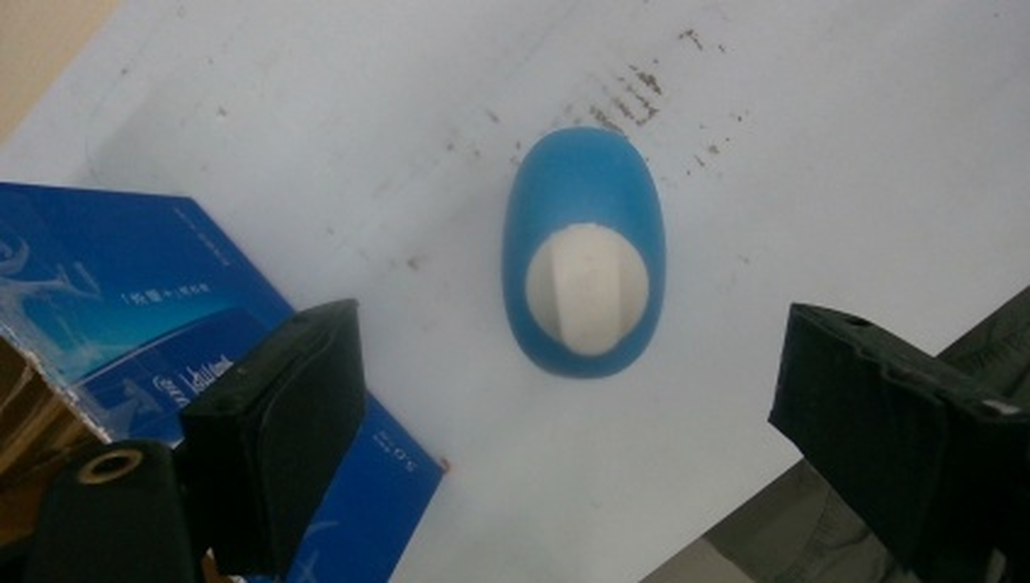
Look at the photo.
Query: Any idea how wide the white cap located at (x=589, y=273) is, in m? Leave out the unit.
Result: 0.032
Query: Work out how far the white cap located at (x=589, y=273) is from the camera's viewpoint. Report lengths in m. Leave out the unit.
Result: 0.133
